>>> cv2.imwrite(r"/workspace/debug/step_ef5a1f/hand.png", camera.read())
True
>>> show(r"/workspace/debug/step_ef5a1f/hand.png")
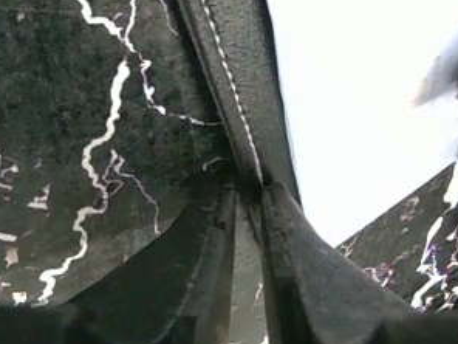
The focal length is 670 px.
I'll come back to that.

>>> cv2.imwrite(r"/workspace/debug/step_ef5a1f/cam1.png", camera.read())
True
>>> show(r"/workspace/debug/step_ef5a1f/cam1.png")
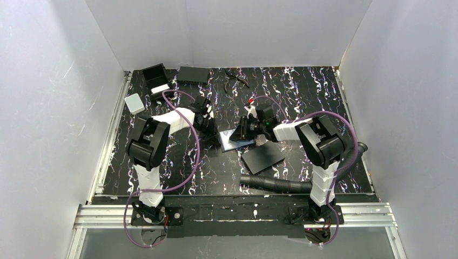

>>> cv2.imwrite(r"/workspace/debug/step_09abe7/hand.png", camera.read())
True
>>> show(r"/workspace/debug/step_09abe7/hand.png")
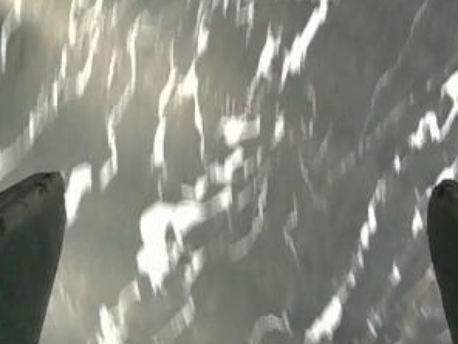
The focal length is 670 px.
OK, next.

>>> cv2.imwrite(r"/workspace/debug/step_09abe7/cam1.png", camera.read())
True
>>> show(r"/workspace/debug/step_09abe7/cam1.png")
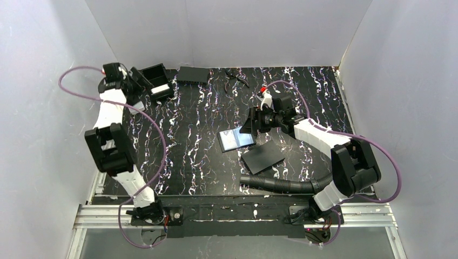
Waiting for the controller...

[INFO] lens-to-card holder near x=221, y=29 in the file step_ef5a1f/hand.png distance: 109 millimetres
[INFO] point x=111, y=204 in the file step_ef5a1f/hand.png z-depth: 137 millimetres
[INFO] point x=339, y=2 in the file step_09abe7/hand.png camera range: 334 millimetres
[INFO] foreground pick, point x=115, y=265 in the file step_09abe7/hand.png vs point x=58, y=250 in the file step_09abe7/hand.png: point x=58, y=250 in the file step_09abe7/hand.png
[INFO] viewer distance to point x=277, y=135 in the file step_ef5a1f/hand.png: 134 millimetres
